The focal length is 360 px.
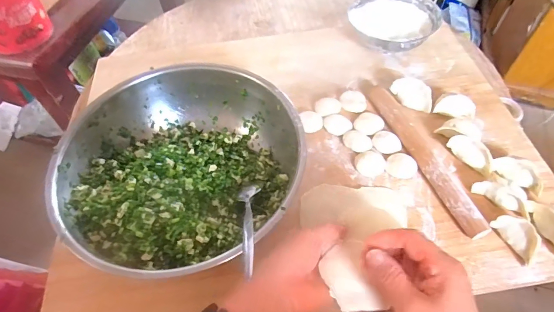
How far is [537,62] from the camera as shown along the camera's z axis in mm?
1059

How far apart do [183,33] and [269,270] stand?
1.836 ft

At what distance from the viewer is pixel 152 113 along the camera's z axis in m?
0.52

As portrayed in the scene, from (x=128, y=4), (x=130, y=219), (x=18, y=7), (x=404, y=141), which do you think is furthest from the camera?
(x=128, y=4)

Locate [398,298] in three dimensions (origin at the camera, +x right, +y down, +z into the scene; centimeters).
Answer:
(9.8, 11.5, 29.2)

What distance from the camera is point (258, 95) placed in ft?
1.58

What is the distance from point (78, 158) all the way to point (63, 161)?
0.84 inches

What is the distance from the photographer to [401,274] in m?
0.30

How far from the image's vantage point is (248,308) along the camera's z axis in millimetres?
307

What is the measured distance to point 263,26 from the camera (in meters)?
0.73

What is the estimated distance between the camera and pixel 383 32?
23.94 inches

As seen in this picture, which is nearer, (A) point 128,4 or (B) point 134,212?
(B) point 134,212

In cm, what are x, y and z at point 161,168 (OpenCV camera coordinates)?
(-13.4, 1.4, 42.0)

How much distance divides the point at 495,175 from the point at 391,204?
13.1 centimetres

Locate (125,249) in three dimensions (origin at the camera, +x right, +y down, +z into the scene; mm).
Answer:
(-153, 94, 367)

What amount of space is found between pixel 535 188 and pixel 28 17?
2.739 ft

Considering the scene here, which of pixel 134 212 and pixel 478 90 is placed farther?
pixel 478 90

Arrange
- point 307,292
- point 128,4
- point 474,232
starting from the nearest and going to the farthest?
point 307,292, point 474,232, point 128,4

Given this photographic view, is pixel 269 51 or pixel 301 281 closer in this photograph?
pixel 301 281

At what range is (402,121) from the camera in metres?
0.51

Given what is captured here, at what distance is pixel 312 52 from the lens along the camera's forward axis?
61.9 cm

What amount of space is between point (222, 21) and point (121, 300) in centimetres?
55.6

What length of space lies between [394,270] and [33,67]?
0.71 metres
